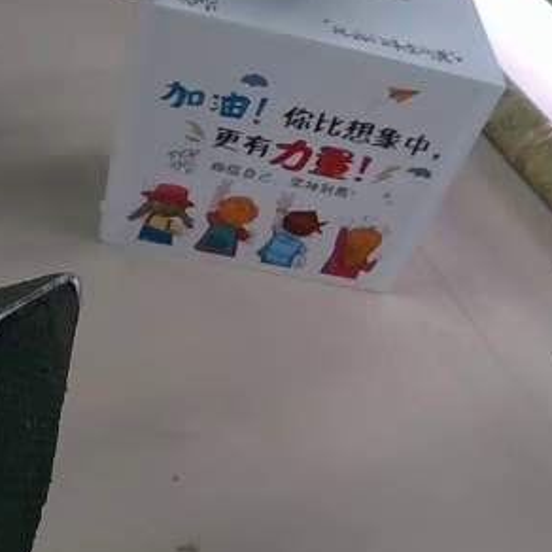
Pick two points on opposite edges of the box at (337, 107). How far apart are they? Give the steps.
True span: about 17.4 cm
Edges: (124, 68), (479, 133)
Apparent span = sqrt((479 - 124)^2 + (133 - 68)^2) = 361 px
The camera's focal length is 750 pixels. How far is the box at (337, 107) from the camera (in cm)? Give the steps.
Depth = focal length * true span / apparent span = 750 * 17.4 / 361 = 36.1 cm
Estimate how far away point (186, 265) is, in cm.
40.2
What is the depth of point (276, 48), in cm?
34.0
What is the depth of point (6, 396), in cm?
7.8
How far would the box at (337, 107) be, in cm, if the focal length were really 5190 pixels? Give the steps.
Depth = focal length * true span / apparent span = 5190 * 17.4 / 361 = 250.2 cm
